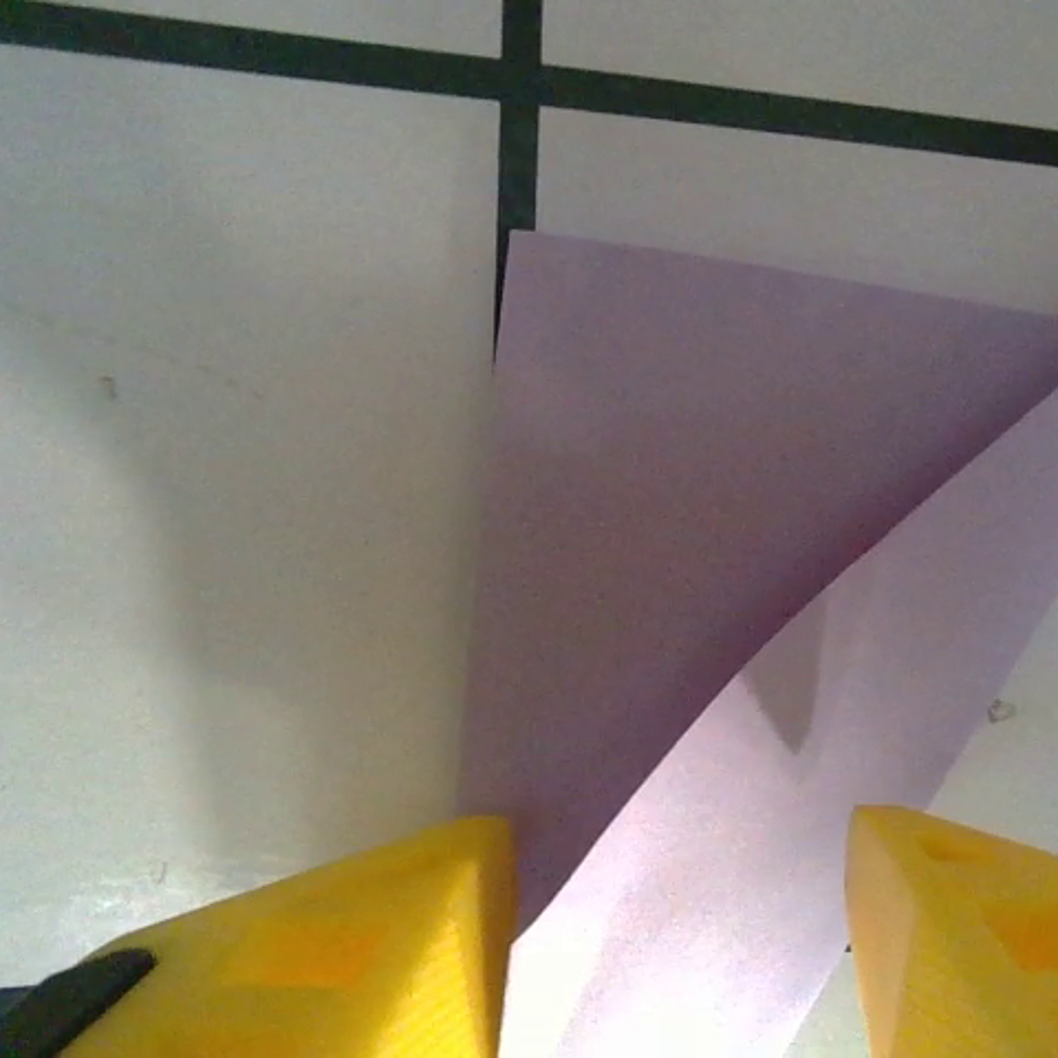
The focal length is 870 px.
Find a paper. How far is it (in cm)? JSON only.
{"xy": [719, 430], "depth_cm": 9.8}
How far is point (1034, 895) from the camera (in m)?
0.070
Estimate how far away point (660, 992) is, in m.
0.108
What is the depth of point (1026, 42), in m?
0.097
